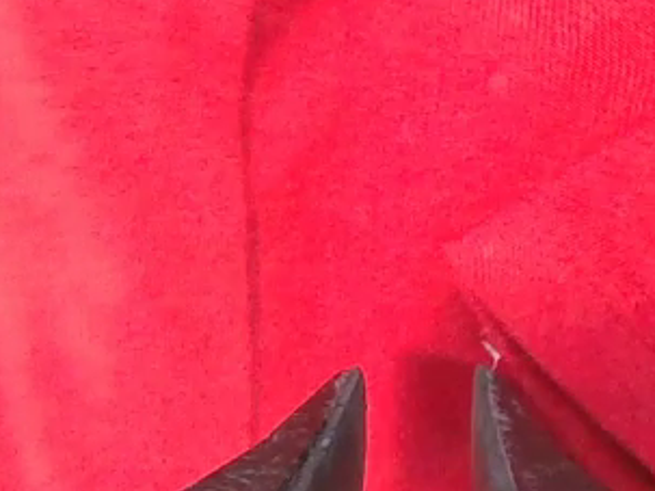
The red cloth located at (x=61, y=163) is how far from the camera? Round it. The red cloth located at (x=61, y=163) sits about 16 centimeters away.
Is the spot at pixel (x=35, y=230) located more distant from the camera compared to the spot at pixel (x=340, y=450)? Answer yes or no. yes
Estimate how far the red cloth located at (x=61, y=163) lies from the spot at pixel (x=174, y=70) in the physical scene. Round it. Best guess: 3 centimeters.
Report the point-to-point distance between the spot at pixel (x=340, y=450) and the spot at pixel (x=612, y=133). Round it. It's about 8 centimeters.
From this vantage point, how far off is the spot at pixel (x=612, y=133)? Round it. Depth: 15 centimeters.
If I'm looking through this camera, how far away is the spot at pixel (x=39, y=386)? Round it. Depth: 17 centimeters.
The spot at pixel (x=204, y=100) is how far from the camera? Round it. It's about 16 centimeters away.
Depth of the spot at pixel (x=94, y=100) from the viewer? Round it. It's roughly 16 centimeters from the lens.
